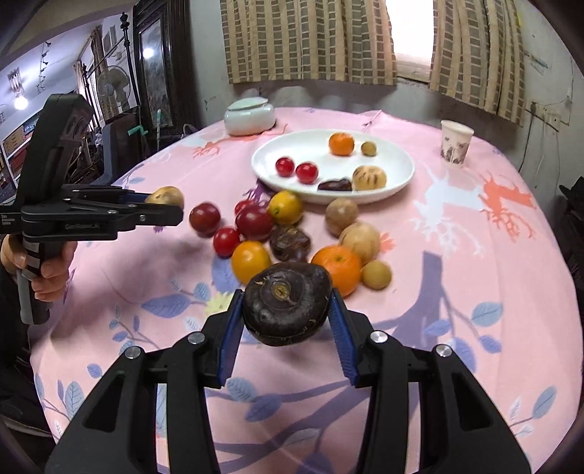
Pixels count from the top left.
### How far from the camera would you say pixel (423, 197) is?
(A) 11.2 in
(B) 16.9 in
A

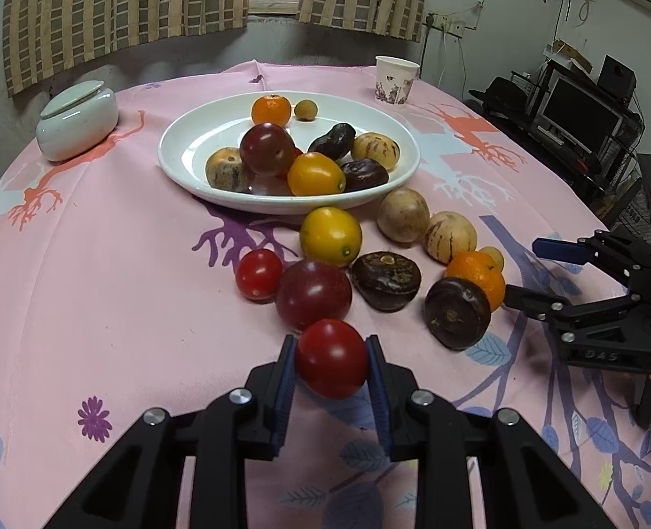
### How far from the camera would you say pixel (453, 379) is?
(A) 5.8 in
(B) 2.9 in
A

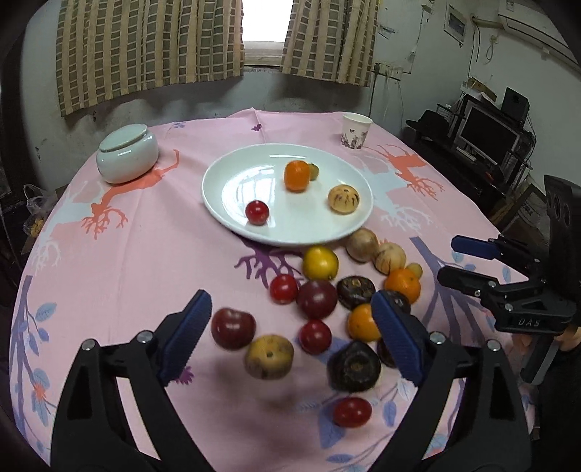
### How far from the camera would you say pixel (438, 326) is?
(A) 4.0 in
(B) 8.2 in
B

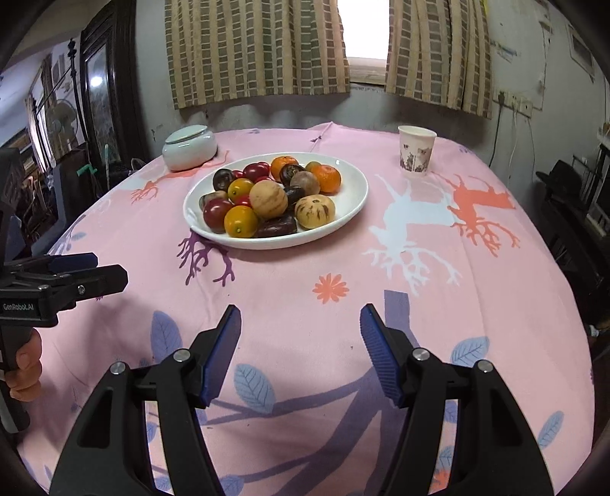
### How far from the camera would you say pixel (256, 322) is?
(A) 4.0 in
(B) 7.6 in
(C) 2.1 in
B

